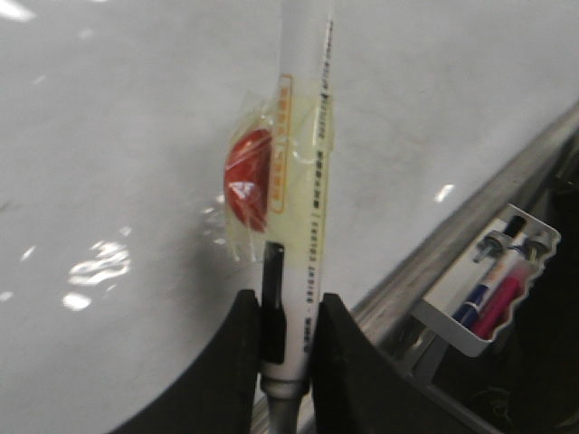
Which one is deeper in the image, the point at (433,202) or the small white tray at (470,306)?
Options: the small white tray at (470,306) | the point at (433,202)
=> the small white tray at (470,306)
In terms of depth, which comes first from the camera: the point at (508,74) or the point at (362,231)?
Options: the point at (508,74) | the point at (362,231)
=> the point at (362,231)
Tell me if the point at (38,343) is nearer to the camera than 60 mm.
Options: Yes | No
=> No
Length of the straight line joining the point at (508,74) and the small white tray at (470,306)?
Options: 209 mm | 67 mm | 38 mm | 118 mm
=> 209 mm
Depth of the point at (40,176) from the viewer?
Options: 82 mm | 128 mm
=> 128 mm
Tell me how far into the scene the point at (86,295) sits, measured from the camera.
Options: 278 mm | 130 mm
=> 130 mm
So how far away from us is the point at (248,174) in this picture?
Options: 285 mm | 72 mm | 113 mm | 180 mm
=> 113 mm
